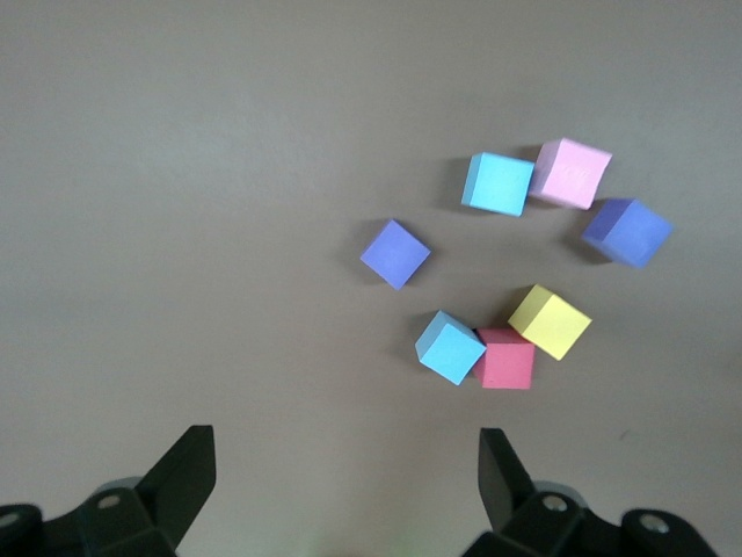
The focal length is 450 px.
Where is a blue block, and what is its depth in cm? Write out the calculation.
Pixel: (627, 232)
Opposite edges: (600, 211), (655, 252)
Span in the image = √((655 − 600)² + (252 − 211)²) = 69 px
Real span ≈ 8.0 cm
Depth = focal length × real span ÷ span in the image = 450 × 8.0 ÷ 69 = 52.2 cm
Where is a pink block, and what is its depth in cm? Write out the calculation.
Pixel: (570, 167)
Opposite edges: (536, 163), (598, 183)
Span in the image = √((598 − 536)² + (183 − 163)²) = 65 px
Real span ≈ 7.7 cm
Depth = focal length × real span ÷ span in the image = 450 × 7.7 ÷ 65 = 53.3 cm
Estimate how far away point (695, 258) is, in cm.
58.9
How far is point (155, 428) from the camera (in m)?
0.640
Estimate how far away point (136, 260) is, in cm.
59.2
